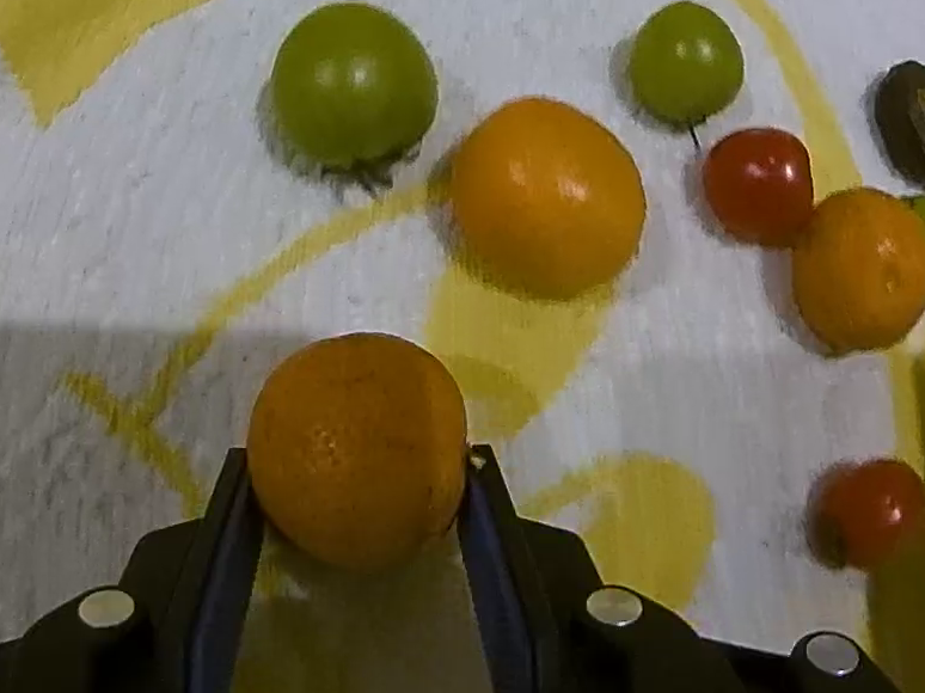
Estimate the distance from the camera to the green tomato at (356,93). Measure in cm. approximately 13.5 cm
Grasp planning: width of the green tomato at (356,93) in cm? approximately 3.2 cm
